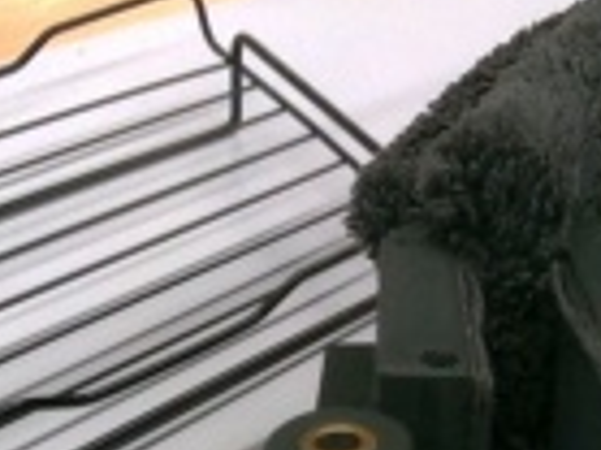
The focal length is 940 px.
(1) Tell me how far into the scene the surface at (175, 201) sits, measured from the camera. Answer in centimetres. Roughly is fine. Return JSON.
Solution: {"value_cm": 35}
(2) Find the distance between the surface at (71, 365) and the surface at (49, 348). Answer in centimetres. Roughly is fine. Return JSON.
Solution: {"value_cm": 1}
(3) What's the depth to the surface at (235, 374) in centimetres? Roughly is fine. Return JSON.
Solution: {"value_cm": 29}
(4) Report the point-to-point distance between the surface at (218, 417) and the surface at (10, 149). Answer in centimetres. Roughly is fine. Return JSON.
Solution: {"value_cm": 15}
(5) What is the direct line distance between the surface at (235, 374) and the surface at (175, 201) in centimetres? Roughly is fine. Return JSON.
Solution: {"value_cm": 8}
